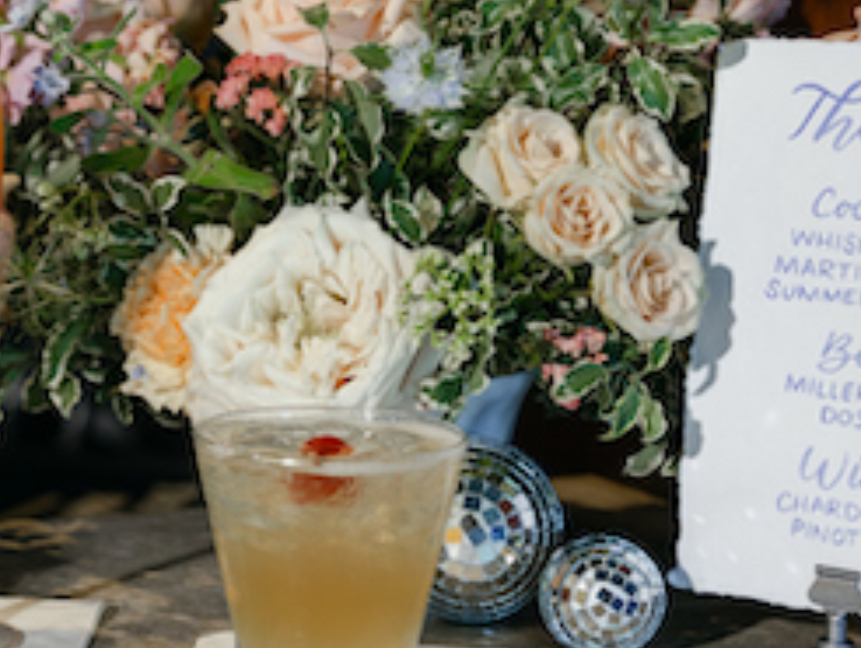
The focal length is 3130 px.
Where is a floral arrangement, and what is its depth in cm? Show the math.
Pixel: (351, 134)
Edges: (15, 120), (701, 141)
Size in the image = sqrt((701 - 15)**2 + (141 - 120)**2) = 686 px
True size ~ 25.9 cm
Depth = focal length * true size / size in the image = 3130 * 25.9 / 686 = 118.2 cm
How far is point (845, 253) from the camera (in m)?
1.108
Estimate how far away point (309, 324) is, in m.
1.139
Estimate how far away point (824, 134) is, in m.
1.114
